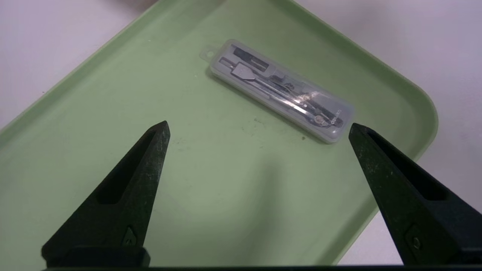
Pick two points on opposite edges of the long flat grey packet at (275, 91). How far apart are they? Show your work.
Physical span ≈ 3.7 cm
Edges: (267, 106), (288, 70)
Span in the image = √((288 - 267)² + (106 - 70)²) = 42 px
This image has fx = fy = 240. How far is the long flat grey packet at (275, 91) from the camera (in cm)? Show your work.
Depth = focal length · physical span / span in the image = 240 · 3.7 / 42 = 21.1 cm
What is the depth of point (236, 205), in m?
0.19
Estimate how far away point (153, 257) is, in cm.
18.3
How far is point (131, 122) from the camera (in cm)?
21.5
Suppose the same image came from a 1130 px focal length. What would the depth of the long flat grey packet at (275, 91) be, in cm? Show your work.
Depth = focal length · physical span / span in the image = 1130 · 3.7 / 42 = 99.5 cm
